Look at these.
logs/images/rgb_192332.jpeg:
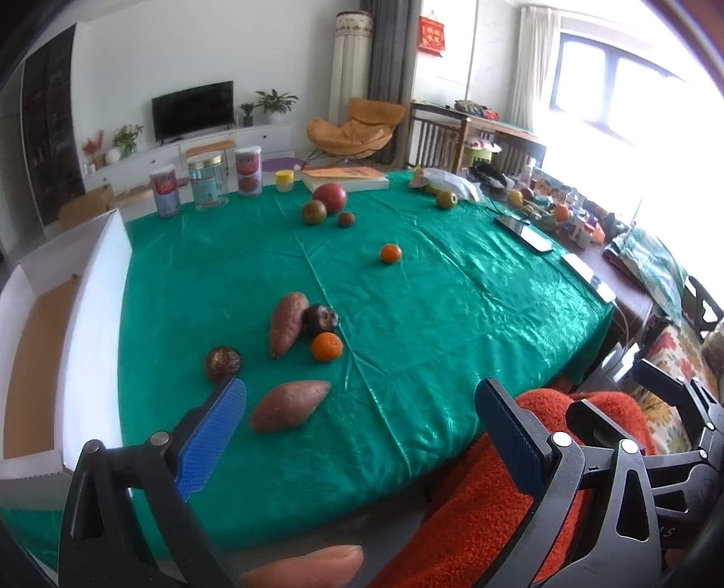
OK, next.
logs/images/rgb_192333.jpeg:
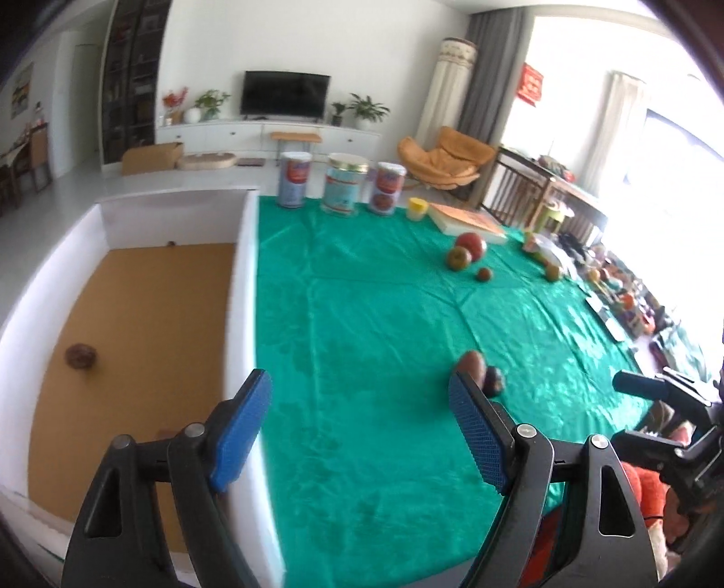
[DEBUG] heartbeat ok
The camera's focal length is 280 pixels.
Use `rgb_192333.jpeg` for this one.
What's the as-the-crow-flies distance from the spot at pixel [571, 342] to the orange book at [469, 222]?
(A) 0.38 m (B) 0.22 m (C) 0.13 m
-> A
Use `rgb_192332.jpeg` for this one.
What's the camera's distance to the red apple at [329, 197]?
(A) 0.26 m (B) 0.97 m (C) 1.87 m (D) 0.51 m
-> D
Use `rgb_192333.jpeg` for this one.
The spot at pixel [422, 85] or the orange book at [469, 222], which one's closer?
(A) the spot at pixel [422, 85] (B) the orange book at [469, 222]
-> B
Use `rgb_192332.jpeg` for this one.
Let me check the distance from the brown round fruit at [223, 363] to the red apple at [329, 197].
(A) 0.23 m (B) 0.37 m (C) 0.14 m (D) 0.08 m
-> B
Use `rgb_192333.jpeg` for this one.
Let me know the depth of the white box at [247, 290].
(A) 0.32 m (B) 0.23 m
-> B
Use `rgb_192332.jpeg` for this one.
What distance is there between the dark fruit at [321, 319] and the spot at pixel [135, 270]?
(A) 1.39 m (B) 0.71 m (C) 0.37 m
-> C
